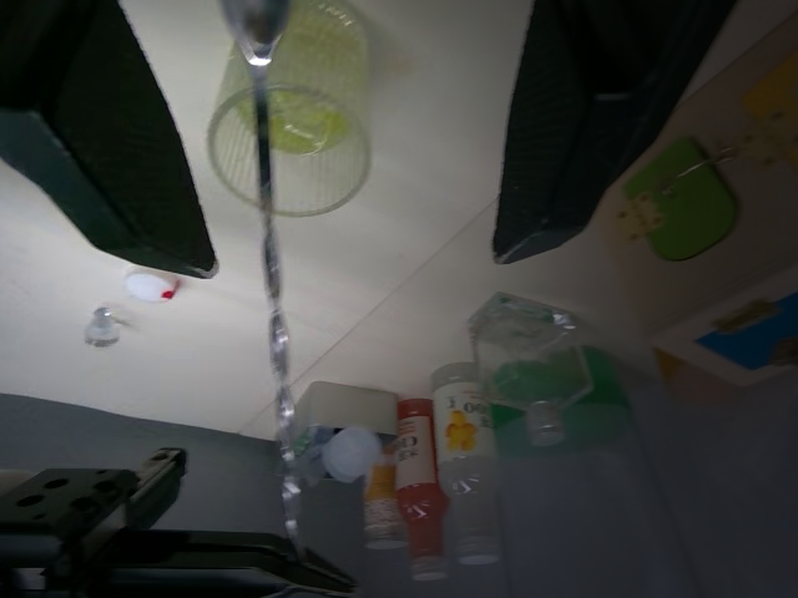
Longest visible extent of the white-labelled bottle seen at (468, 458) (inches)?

7.7 inches

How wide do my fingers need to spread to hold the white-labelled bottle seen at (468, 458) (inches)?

2.3 inches

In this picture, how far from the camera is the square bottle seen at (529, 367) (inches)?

16.1 inches

